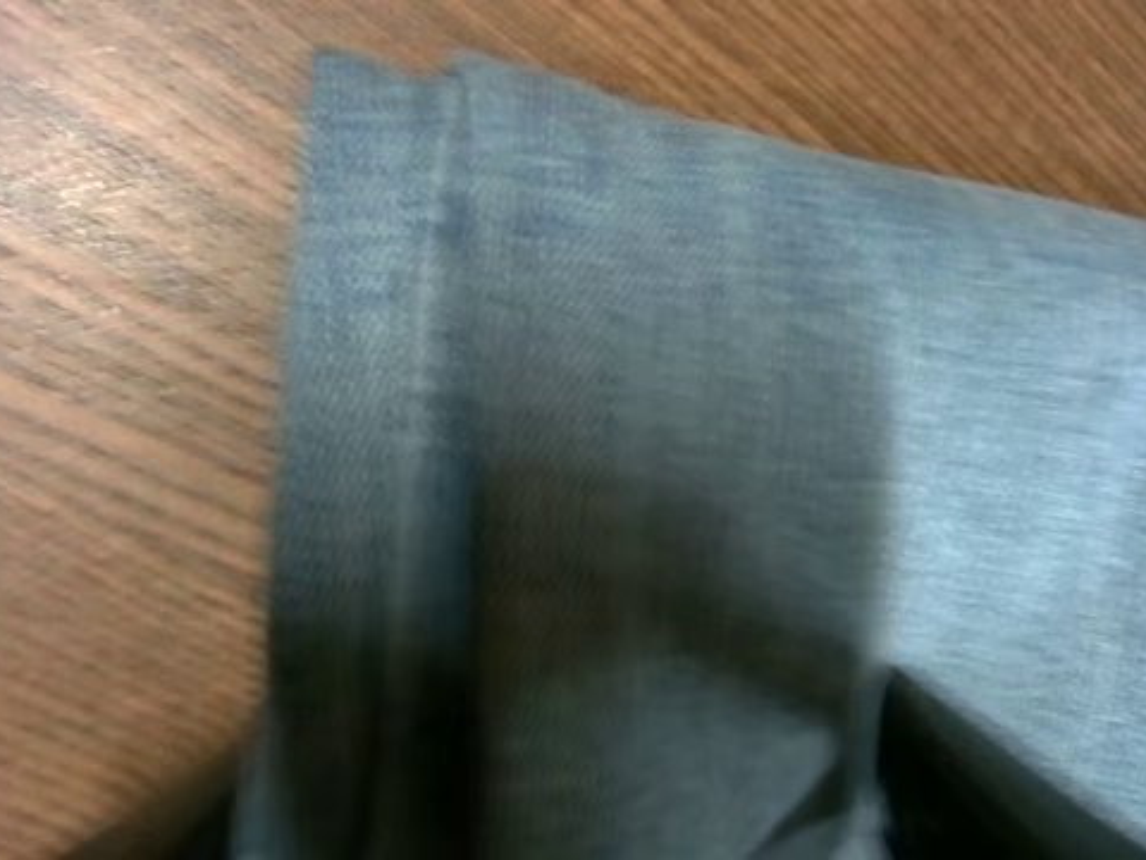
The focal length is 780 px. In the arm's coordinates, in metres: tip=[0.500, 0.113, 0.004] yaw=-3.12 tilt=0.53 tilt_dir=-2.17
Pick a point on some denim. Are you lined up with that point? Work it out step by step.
Denim: at (769, 419)
Where the gripper would land: (607, 699)
Offset right in the image ≈ 0.021 m
Offset up in the image ≈ 0.036 m
Image right, in the arm's axes = (cos(yaw), sin(yaw)) = (cos(-3.12), sin(-3.12)) = (-1.000, -0.022)
Image up, in the arm's axes = (-sin(yaw), cos(yaw)) = (0.022, -1.000)
Move = offset right × image right + offset up × image up = 0.021 × (-1.000, -0.022) + 0.036 × (0.022, -1.000) = (-0.020, -0.036) m
Goal = tip + move = (0.500, 0.113) + (-0.020, -0.036) = (0.480, 0.077) m
Distance to move = √((-0.020)² + (-0.036)²) = 0.041 m
Lined up (within 0.02 m)? 0.041 ≥ 0.02, so no
